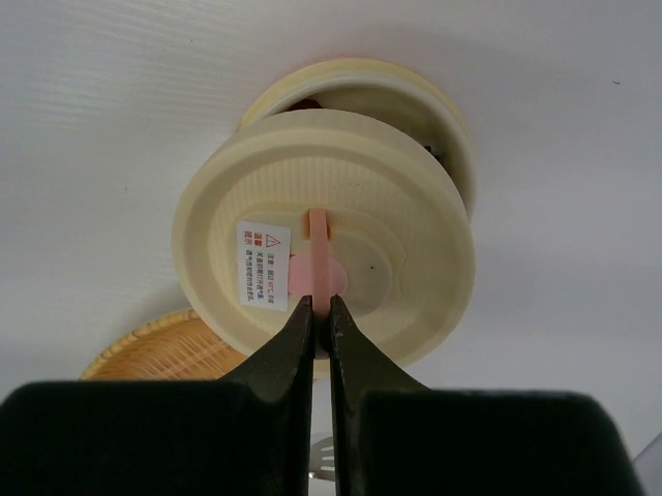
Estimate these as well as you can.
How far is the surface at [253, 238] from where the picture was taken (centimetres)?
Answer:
14.7
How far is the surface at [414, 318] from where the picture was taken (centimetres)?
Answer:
16.3
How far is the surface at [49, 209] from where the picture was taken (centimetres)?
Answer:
22.9
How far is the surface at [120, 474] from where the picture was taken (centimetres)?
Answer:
3.0
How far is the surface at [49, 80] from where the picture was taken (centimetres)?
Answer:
19.4
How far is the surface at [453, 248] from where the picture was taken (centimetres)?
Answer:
14.6
